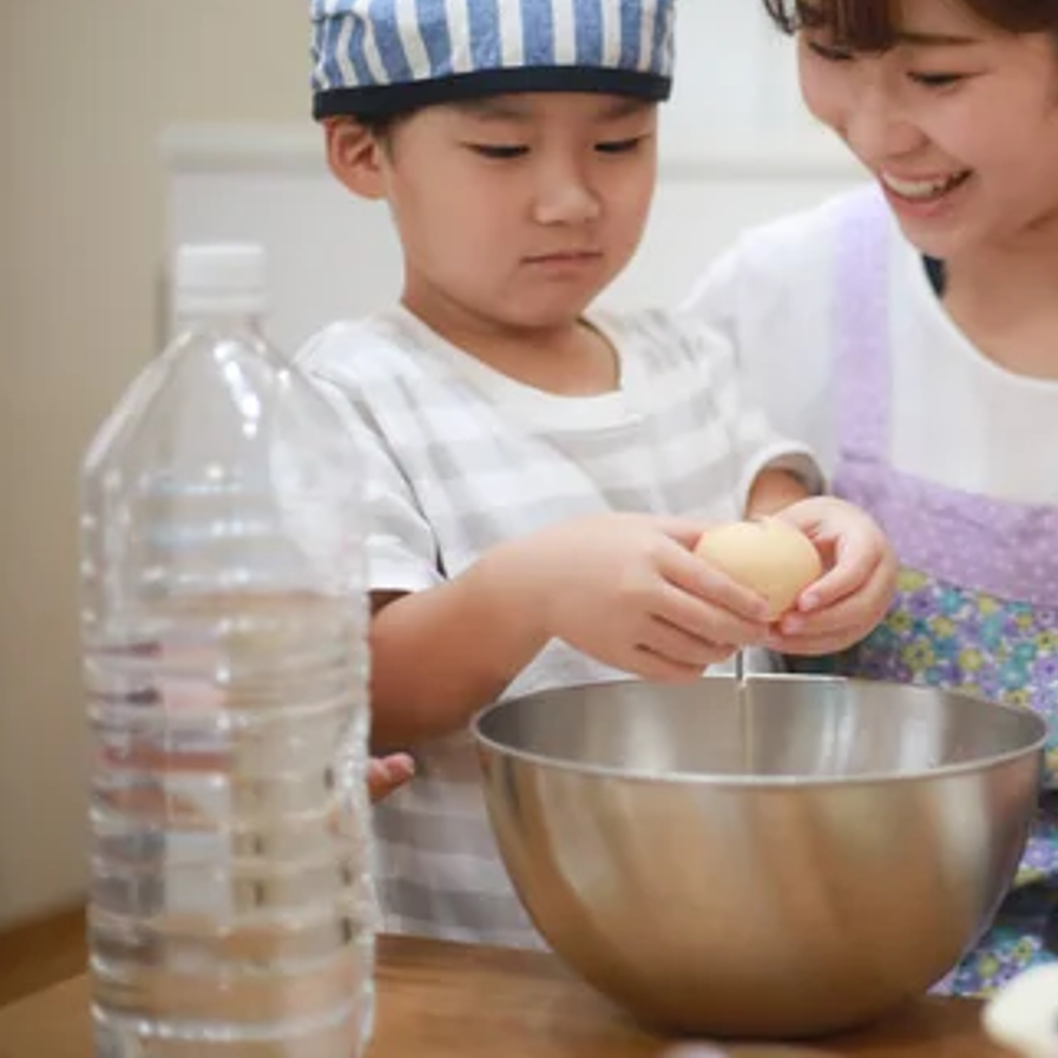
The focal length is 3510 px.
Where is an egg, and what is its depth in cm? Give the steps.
Position in the image: (763, 560)
Endpoints: (701, 537), (819, 576)
Size in pixels = √((819 − 701)² + (576 − 537)²) = 124 px
Actual size ≈ 5.1 cm
Depth = focal length × actual size ÷ size in pixels = 3510 × 5.1 ÷ 124 = 144.4 cm
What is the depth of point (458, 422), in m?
1.62
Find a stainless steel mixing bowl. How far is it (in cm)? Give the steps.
Position in the image: (757, 842)
Endpoints: (494, 829), (1020, 842)
Size in pixels = √((1020 − 494)² + (842 − 829)²) = 526 px
Actual size ≈ 19.4 cm
Depth = focal length × actual size ÷ size in pixels = 3510 × 19.4 ÷ 526 = 129.5 cm
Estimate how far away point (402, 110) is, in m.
1.61
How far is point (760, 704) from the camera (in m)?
1.48
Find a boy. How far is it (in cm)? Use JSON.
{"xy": [504, 320], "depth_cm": 166.8}
